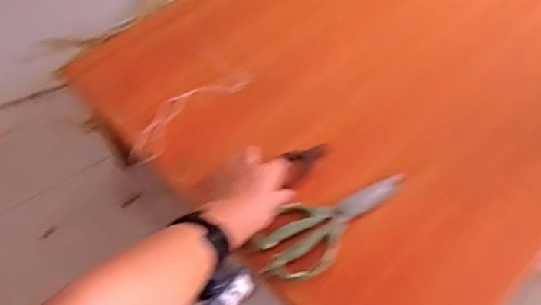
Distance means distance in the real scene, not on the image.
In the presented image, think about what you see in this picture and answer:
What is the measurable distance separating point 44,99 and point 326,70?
28.04 inches

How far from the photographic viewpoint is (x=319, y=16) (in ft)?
3.136

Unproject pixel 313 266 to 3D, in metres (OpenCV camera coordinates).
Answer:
(0.049, 0.132, 0.655)

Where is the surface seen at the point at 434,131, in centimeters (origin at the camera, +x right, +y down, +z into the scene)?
(22.8, -2.9, 78.4)

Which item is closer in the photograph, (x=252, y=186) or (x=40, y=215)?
(x=252, y=186)

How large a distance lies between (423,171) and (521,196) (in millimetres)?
124

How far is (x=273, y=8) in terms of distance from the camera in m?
0.980

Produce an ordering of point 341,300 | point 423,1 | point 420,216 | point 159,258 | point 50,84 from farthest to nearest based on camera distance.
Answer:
point 50,84
point 423,1
point 420,216
point 341,300
point 159,258

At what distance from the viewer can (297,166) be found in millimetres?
747

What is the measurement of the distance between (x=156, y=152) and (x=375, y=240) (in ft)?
1.102

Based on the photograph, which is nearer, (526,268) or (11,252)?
(526,268)

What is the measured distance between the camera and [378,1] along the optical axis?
948 mm

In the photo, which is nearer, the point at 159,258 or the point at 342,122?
the point at 159,258

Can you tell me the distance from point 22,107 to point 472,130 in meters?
0.981

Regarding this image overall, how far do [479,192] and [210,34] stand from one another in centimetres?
51.7

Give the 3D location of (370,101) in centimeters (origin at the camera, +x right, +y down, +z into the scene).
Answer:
(14.8, -7.5, 83.4)

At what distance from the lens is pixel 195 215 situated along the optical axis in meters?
0.563

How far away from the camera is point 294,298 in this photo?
0.638m

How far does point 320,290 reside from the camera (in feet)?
2.100

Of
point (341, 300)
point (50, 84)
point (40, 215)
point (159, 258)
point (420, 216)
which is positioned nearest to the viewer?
point (159, 258)

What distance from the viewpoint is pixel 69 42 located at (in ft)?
4.549

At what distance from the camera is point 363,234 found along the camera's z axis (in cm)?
68.1
